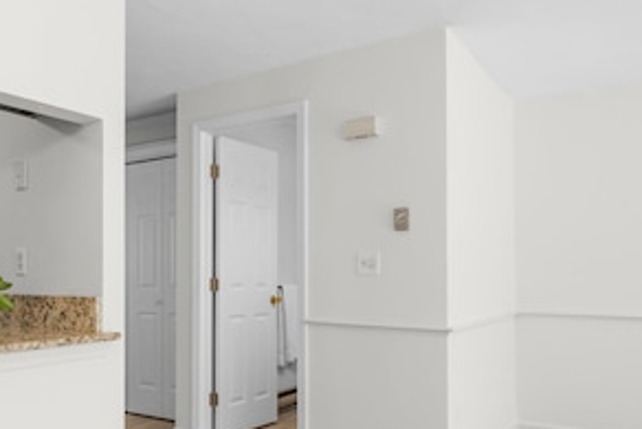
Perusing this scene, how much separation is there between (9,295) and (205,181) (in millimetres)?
1785

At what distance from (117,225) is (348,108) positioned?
167 centimetres

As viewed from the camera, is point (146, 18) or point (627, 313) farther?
point (627, 313)

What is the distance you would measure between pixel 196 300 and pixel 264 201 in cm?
102

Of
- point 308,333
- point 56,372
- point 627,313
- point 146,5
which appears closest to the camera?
point 56,372

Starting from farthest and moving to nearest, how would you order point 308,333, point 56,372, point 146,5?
point 308,333 > point 146,5 > point 56,372

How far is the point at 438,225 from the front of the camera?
339cm

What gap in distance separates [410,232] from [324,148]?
0.70m

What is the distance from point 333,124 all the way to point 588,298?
7.34 feet

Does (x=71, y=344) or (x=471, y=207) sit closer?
(x=71, y=344)

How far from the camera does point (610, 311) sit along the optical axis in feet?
15.2

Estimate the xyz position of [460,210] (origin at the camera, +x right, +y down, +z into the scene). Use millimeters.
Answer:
(699, -8, 3590)

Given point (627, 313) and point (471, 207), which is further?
point (627, 313)

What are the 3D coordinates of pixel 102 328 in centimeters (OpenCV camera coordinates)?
(-86, 45, 237)

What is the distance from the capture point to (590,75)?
4487mm

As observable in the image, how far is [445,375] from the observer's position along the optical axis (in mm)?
3320

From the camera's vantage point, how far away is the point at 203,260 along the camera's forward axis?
13.4 ft

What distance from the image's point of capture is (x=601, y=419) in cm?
460

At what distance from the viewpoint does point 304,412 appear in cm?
366

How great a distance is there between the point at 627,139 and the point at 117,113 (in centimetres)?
349

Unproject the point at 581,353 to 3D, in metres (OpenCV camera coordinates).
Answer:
(1.71, 0.96, 4.69)

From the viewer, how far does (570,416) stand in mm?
4678

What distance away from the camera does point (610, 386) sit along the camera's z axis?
459 cm
